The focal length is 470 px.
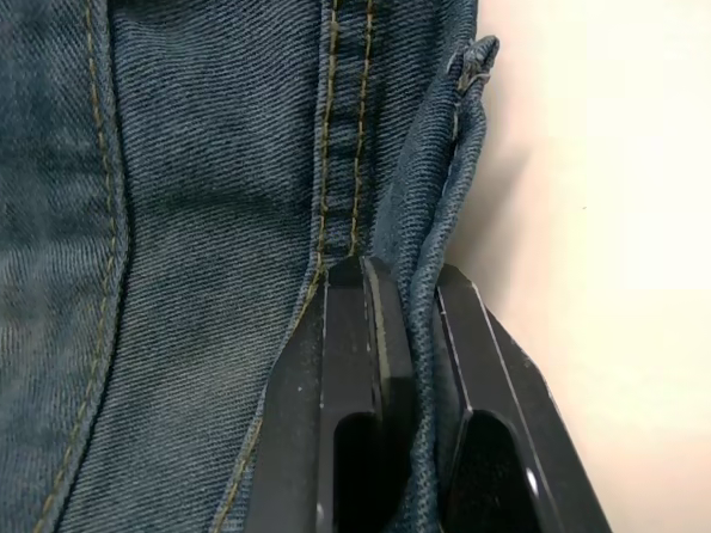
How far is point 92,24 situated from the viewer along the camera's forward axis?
0.325 ft

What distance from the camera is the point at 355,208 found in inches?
3.91

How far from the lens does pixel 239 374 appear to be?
9.8cm

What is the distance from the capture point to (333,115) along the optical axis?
0.096 m

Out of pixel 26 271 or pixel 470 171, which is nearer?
pixel 470 171

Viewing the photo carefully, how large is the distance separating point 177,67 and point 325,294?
62mm

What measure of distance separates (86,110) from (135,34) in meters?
0.019

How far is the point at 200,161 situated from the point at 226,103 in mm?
13

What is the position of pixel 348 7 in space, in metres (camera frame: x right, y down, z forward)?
(-0.001, -0.051, 0.093)

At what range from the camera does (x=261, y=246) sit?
10.2 cm

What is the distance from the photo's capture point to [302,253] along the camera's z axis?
0.102 metres

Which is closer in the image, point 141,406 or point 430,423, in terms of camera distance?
point 430,423

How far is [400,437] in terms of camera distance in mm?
62

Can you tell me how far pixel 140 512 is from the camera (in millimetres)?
87

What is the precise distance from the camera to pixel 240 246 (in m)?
0.102

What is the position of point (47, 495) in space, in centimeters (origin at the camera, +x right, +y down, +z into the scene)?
(-5.9, 4.4, 8.9)

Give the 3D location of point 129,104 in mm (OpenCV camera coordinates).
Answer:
(-48, -35, 100)

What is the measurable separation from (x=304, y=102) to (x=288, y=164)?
0.013 metres

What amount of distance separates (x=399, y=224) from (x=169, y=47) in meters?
0.064

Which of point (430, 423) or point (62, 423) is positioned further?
point (62, 423)

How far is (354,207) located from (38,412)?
0.078 m
